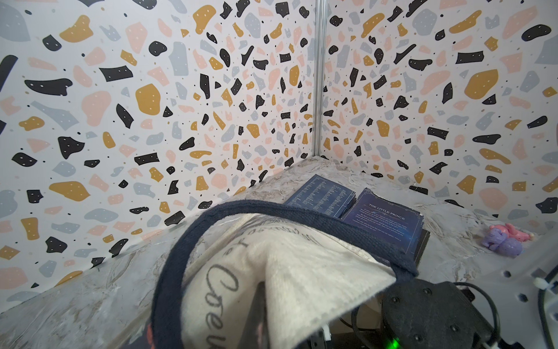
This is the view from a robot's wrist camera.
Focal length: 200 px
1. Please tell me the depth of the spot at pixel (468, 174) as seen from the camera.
The estimated depth of the spot at pixel (468, 174) from the camera is 23.1 in.
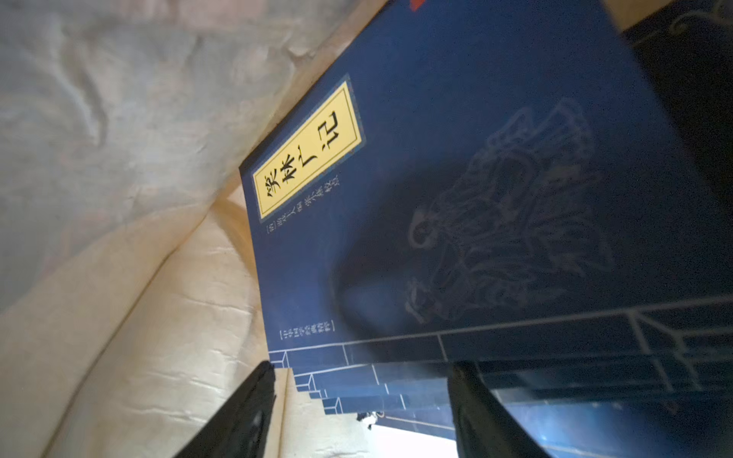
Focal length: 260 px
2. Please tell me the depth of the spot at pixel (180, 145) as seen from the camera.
The estimated depth of the spot at pixel (180, 145) from the camera is 4.3 in.
